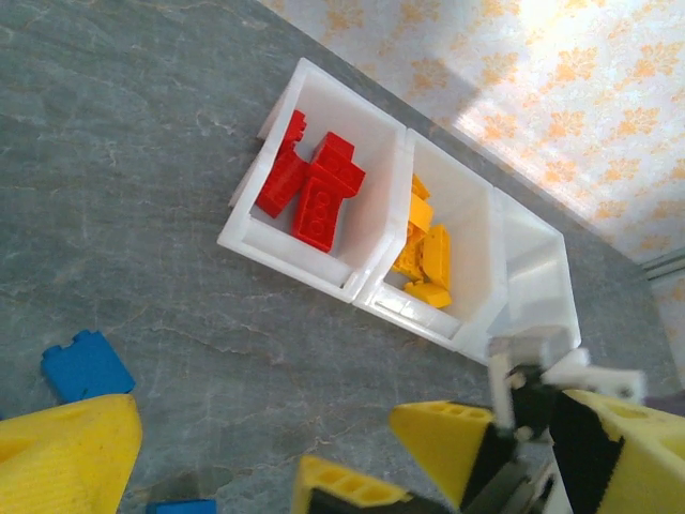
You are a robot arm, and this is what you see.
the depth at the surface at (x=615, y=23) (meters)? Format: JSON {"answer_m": 0.501}
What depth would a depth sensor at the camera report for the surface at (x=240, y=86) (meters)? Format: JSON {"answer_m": 0.427}
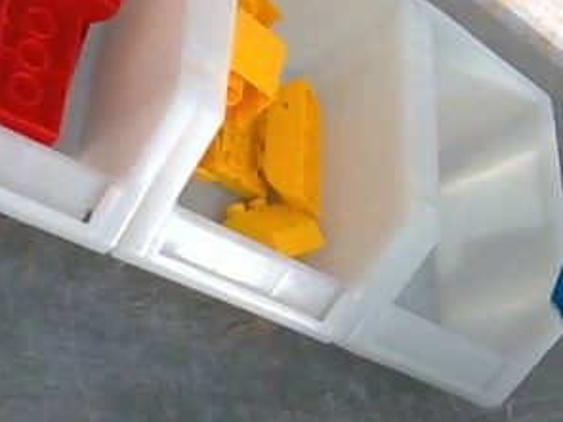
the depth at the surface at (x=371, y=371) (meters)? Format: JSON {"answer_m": 0.405}
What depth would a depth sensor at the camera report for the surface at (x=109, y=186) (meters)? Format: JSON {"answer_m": 0.272}
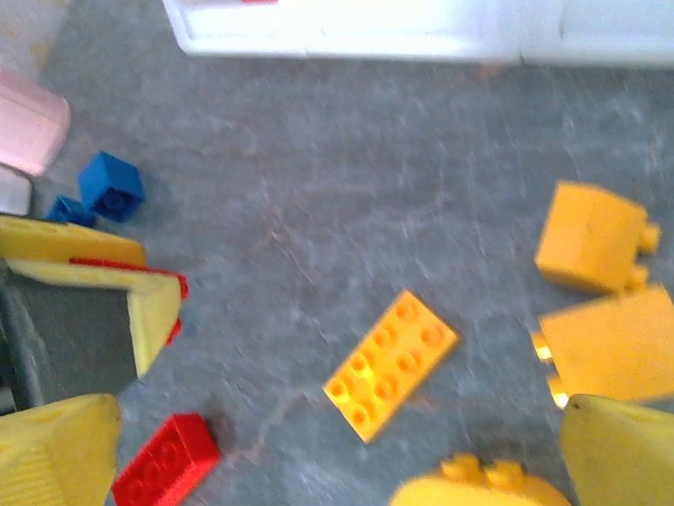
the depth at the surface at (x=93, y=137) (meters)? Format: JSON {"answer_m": 0.413}
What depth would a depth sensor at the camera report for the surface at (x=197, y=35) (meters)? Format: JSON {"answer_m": 0.298}
